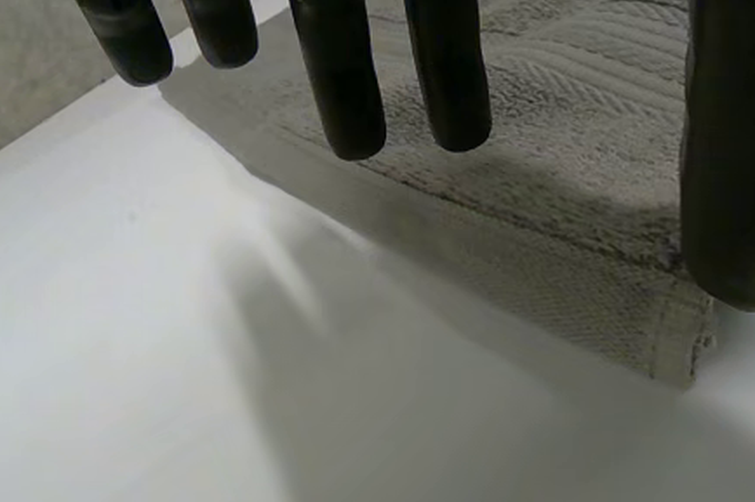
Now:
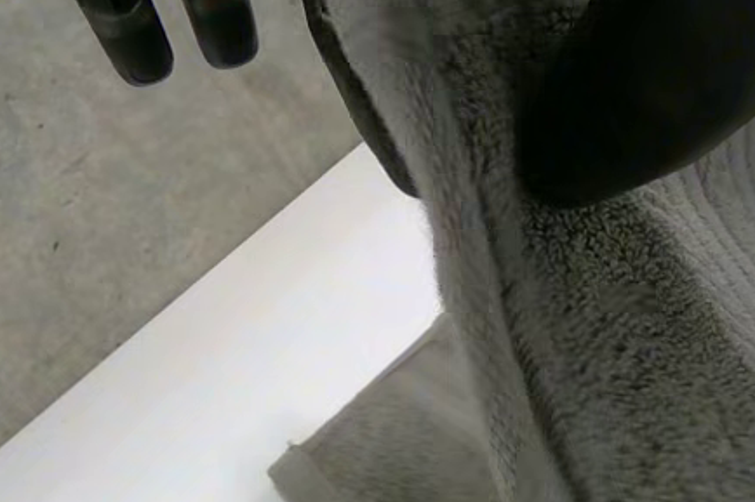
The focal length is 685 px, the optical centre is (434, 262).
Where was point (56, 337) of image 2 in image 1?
[41, 62]
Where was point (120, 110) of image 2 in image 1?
out of view
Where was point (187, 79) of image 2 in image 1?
out of view
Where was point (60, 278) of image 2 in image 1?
[45, 1]
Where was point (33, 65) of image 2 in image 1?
out of view
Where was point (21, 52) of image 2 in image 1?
out of view
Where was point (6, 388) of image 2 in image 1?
out of view
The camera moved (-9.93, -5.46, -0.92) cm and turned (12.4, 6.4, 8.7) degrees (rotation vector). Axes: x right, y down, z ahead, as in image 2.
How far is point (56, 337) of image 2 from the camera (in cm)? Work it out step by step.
Match in image 1: (41, 62)
Lens distortion: small
Without the rotation = (41, 62) rotated by (-12.4, -6.4, -8.7) degrees = (-70, 276)
Disparity in x = -70 - 56 = -126 px
Pixels from centre = -70 - 434 = -504 px
Depth = (focal length × move right - pixels from centre × move ahead) / disparity = (685 × (-9.93) - (-504) × (-0.92)) / (-126) = (-6802.05 - 463.68) / (-126) = -7265.73 / (-126) = 57.7 cm
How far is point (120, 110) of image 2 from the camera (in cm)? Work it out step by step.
Match in image 1: out of view, so can't triangulate
Depth ≈ 58.0 cm
